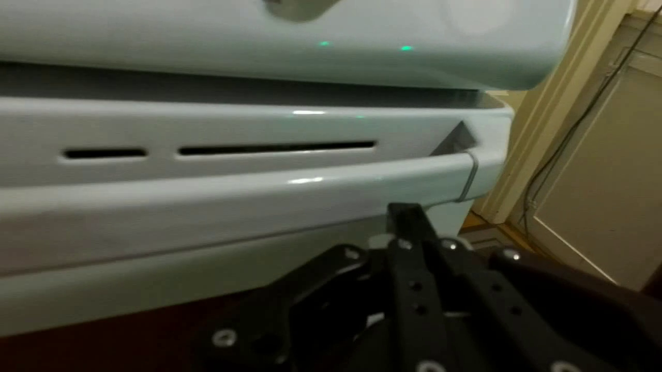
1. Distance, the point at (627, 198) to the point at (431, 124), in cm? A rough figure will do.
Straight line: 135 centimeters.
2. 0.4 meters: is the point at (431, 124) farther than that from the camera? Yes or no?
no
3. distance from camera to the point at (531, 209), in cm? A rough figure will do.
Maybe 150 centimeters.
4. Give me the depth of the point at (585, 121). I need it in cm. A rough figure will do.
Close to 128 centimeters.
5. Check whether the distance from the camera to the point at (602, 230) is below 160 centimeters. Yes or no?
yes
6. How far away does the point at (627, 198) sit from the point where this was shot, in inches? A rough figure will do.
Somewhere near 48 inches.
